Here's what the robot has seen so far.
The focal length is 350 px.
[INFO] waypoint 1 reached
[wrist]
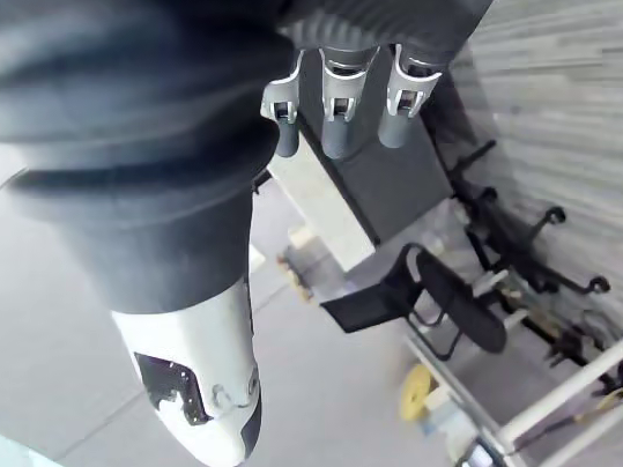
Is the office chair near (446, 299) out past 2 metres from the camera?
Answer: No.
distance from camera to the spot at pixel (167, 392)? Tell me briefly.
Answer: Looks like 0.07 metres.
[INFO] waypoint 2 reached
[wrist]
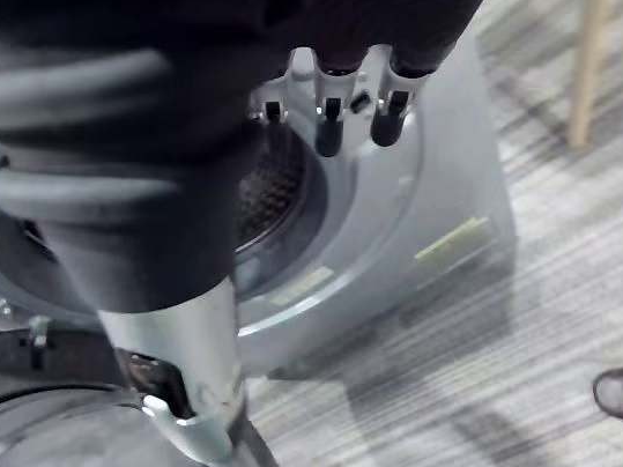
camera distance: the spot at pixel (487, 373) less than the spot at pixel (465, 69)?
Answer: No.
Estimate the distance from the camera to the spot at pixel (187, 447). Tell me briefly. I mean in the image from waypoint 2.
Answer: 0.11 metres, roughly.
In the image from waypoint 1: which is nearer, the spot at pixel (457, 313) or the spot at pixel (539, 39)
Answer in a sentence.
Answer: Pretty sure it's the spot at pixel (539, 39).
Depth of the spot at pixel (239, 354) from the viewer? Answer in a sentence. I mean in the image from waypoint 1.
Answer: It's 0.08 metres away.
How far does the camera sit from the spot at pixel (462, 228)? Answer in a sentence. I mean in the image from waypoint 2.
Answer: I'd estimate 0.50 metres.
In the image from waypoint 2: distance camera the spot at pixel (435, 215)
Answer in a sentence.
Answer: I'd say 0.44 metres.
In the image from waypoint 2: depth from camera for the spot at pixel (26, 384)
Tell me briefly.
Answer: 0.30 metres.
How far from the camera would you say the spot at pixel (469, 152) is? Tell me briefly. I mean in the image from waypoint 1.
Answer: Roughly 1.51 metres from the viewpoint.
